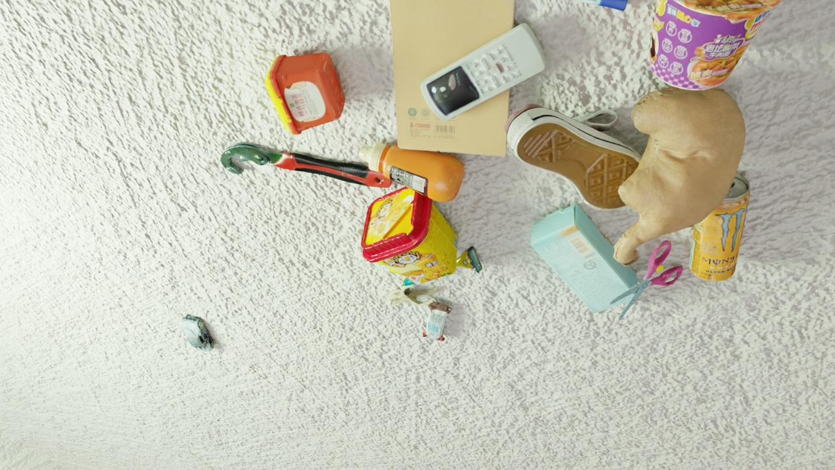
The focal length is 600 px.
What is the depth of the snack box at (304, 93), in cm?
77.5
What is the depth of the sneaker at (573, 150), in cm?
73.5
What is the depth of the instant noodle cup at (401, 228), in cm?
89.3
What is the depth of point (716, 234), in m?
0.75
